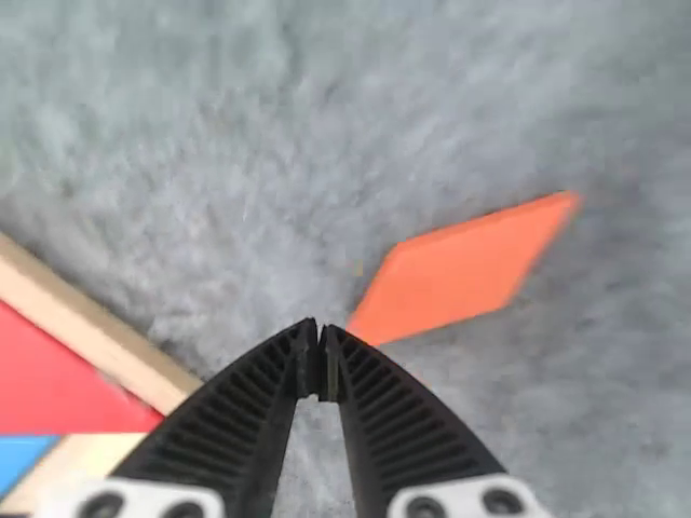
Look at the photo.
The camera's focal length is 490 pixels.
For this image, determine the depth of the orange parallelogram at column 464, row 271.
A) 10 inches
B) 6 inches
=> B
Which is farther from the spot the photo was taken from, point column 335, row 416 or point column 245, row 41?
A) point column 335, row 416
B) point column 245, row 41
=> A
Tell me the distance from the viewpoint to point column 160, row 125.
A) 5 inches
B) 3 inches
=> A
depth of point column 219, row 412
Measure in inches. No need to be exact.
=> 4 inches.
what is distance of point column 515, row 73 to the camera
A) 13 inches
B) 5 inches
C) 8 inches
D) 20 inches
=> B
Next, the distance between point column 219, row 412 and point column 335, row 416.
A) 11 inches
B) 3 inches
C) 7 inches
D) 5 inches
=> B
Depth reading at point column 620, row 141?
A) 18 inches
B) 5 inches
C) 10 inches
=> B
